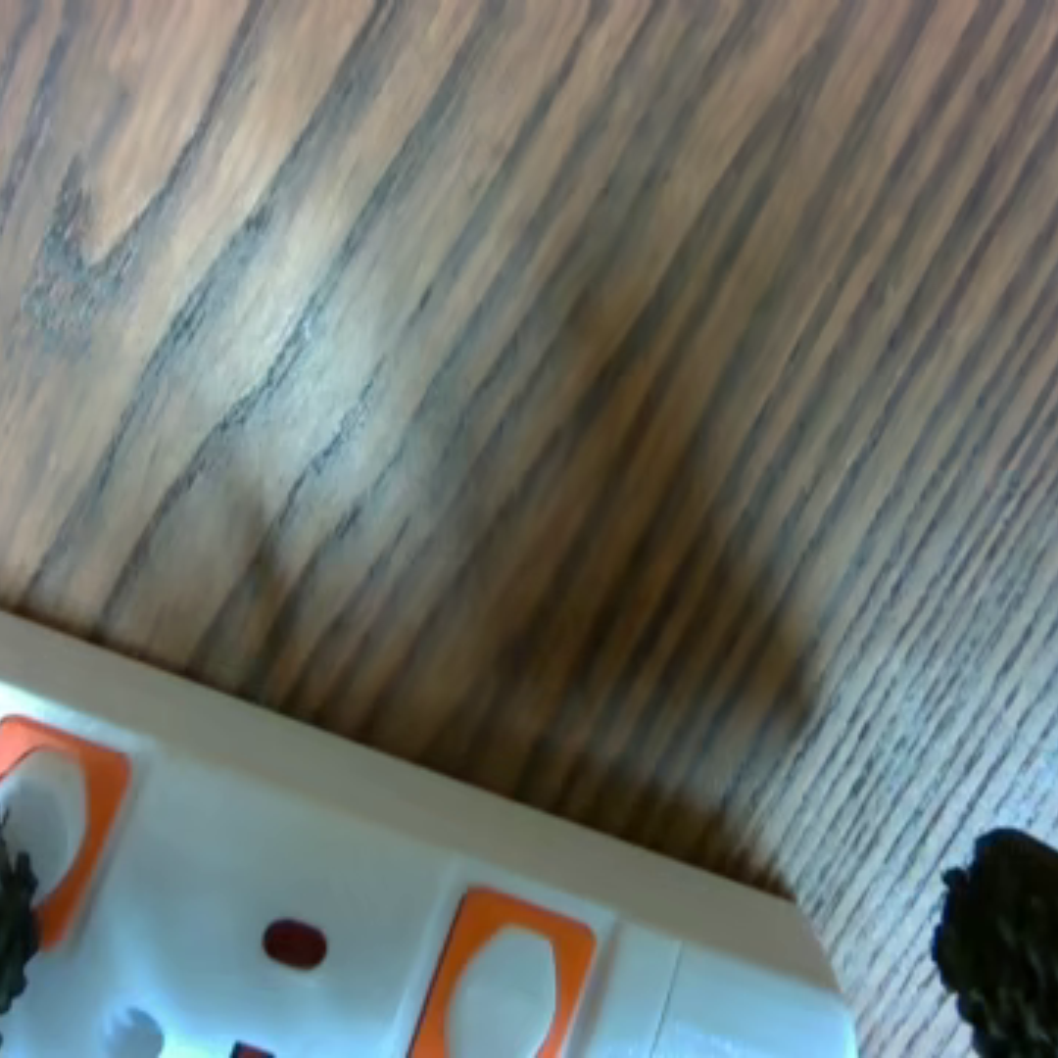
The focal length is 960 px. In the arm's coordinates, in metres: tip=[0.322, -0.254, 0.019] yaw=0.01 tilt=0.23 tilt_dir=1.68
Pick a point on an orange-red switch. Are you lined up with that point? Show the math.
Orange-red switch: at (33, 753)
Spot straight below the gripper: (509, 766)
Gap right in the picture ≈ -0.051 m
Gap up in the picture ≈ 0.009 m
Picture right, in the arm's axes = (cos(yaw), sin(yaw)) = (cos(0.01), sin(0.01)) = (1.000, 0.010)
Picture up, in the arm's axes = (-sin(yaw), cos(yaw)) = (-0.010, 1.000)
Move = gap right * picture right + gap up * picture up = -0.051 * (1.000, 0.010) + 0.009 * (-0.010, 1.000) = (-0.051, 0.008) m
Goal = tip + move = (0.322, -0.254) + (-0.051, 0.008) = (0.271, -0.246) m
Distance to move = sqrt((-0.051)^2 + 0.008^2) = 0.052 m
Lined up (within 0.02 m)? 0.052 >= 0.02, so no
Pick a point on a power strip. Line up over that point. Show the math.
Power strip: at (315, 900)
Spot straight below the gripper: (509, 766)
Gap right in the picture ≈ -0.021 m
Gap up in the picture ≈ -0.007 m
Picture right, in the arm's axes = (cos(yaw), sin(yaw)) = (cos(0.01), sin(0.01)) = (1.000, 0.010)
Picture up, in the arm's axes = (-sin(yaw), cos(yaw)) = (-0.010, 1.000)
Move = gap right * picture right + gap up * picture up = -0.021 * (1.000, 0.010) + (-0.007) * (-0.010, 1.000) = (-0.021, -0.007) m
Goal = tip + move = (0.322, -0.254) + (-0.021, -0.007) = (0.301, -0.261) m
Distance to move = sqrt((-0.021)^2 + (-0.007)^2) = 0.022 m
Lined up before moving (within 0.02 m)? 0.022 >= 0.02, so no
